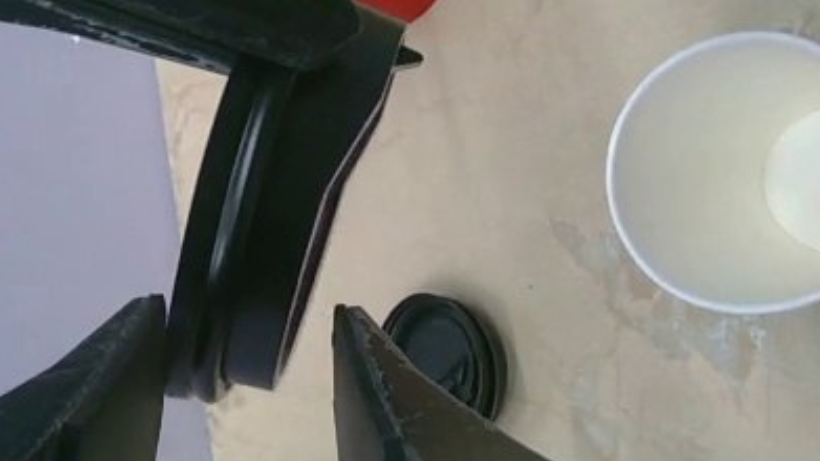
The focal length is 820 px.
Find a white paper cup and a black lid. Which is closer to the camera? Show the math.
White paper cup: at (697, 151), depth: about 30.9 cm
Black lid: at (451, 342), depth: about 46.9 cm
Compare the depths: 30.9 < 46.9
Answer: white paper cup
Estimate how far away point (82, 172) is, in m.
0.684
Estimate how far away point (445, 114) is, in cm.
48.9
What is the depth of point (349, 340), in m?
0.125
